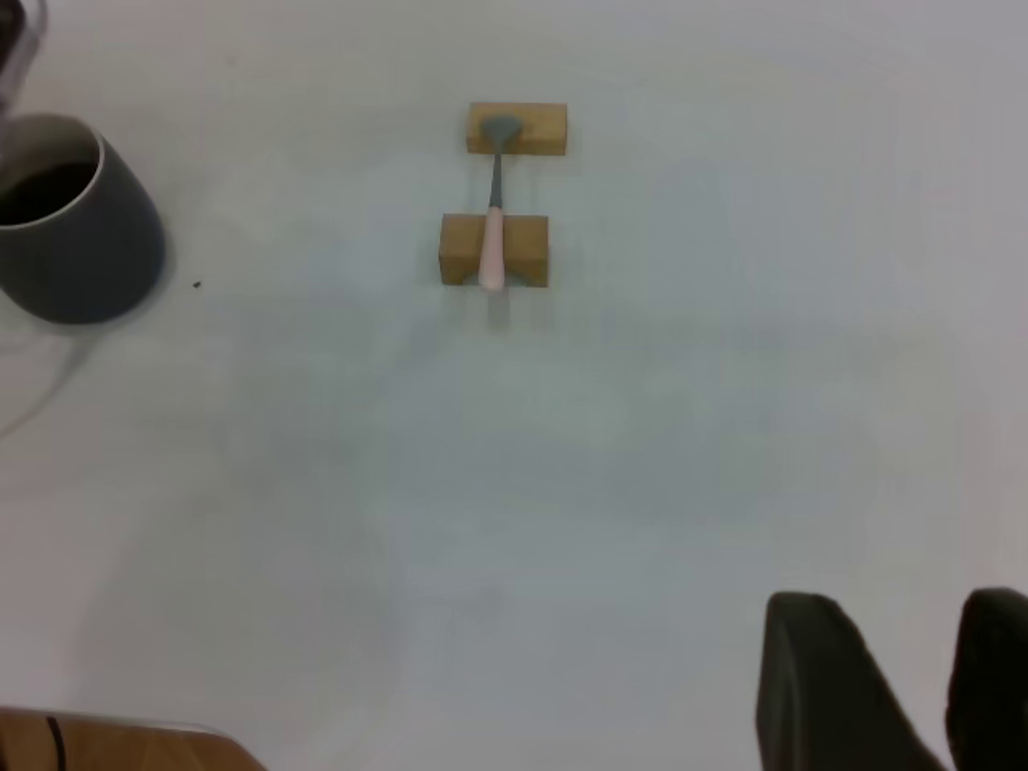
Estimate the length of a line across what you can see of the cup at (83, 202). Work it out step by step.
Physical size ~ 10.7 cm
Endpoints: (83, 122), (83, 323)
Size in pixels = 323 - 122 = 201 px
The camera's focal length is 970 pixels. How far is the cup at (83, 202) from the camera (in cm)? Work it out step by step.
Distance from the camera = focal length * physical size / size in pixels = 970 * 10.7 / 201 = 51.6 cm
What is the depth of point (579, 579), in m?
0.474
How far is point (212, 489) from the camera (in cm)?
50.1
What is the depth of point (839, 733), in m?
0.089
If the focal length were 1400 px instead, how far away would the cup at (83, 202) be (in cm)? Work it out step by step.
Distance from the camera = focal length * physical size / size in pixels = 1400 * 10.7 / 201 = 74.5 cm
